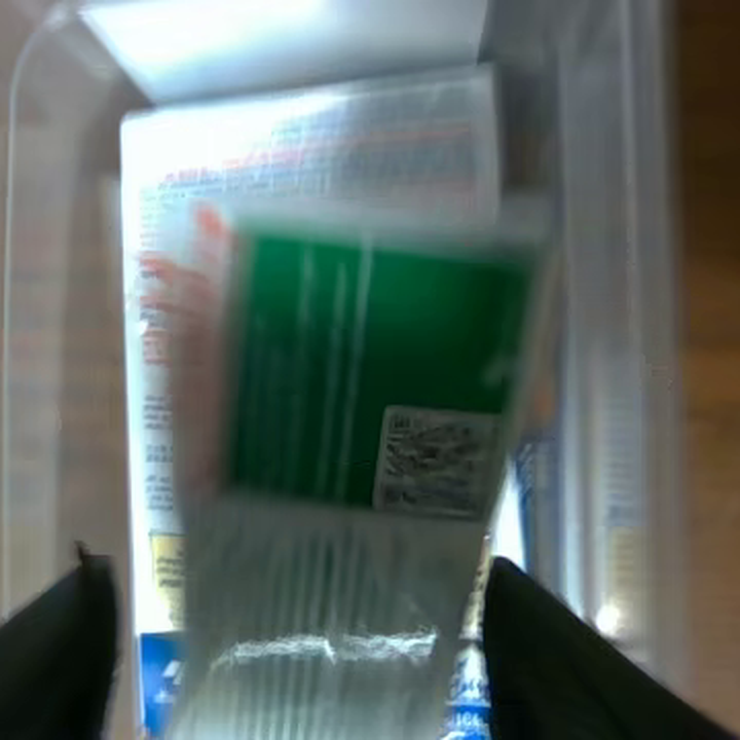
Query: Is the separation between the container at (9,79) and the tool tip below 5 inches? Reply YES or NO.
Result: NO.
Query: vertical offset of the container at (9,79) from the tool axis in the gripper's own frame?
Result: 2.6 inches up.
